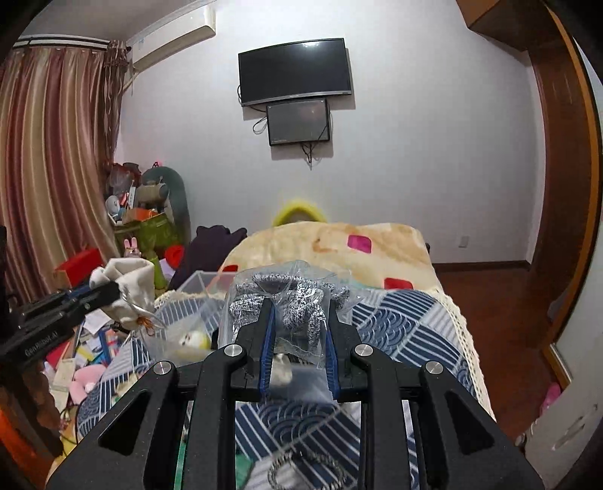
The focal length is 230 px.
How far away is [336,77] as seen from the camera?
3.836 feet

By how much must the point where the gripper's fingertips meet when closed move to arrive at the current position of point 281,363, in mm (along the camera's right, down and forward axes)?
(-13, 62, 59)

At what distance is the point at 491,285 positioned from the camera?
4.383 ft

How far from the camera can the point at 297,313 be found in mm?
106

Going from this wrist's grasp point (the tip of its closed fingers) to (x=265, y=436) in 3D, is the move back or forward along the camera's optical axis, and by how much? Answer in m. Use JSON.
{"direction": "forward", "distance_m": 0.049}

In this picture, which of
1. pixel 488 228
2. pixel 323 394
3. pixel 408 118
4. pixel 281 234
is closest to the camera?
pixel 323 394

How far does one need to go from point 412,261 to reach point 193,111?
178.3 centimetres

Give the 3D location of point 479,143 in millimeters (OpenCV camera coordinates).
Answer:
(1351, -780, 1168)

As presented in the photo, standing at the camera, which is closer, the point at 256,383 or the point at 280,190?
the point at 256,383

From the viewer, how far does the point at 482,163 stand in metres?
1.220

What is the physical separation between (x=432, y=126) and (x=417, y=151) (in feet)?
0.741

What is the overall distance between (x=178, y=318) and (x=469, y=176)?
186.4cm

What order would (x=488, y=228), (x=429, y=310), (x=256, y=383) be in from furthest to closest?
(x=488, y=228) → (x=429, y=310) → (x=256, y=383)

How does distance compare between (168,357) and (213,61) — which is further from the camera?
(213,61)

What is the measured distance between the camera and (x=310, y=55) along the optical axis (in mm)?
1123

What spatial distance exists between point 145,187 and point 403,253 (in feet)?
6.106

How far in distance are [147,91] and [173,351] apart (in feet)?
7.424

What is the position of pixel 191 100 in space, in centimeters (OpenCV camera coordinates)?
(-81.2, -117.1, 141.4)

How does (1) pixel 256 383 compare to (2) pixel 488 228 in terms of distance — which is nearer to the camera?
(1) pixel 256 383

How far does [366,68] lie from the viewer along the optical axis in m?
1.148

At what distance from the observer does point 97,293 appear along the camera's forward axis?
0.469ft

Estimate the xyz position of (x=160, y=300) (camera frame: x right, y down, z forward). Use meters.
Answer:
(-0.309, 0.114, 0.465)

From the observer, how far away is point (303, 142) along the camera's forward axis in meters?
1.394

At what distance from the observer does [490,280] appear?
139.6cm

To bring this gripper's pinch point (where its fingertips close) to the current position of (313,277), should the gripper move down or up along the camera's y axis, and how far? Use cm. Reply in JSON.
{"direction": "up", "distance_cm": 2.2}

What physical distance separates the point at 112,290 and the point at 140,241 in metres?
1.571

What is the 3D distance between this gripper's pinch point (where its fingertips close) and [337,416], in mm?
151
